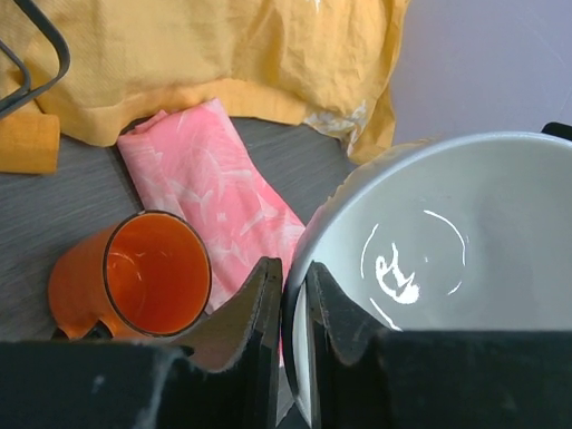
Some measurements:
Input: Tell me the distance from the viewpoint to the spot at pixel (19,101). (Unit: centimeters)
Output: 25.3 centimeters
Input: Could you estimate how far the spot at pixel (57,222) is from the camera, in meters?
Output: 0.342 meters
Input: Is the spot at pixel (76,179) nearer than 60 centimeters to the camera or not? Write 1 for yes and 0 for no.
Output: 1
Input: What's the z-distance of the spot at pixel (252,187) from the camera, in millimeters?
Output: 474 millimeters
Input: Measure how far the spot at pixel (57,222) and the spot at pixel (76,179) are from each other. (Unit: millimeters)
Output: 41 millimeters
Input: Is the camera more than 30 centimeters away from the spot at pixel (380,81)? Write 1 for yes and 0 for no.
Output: 1
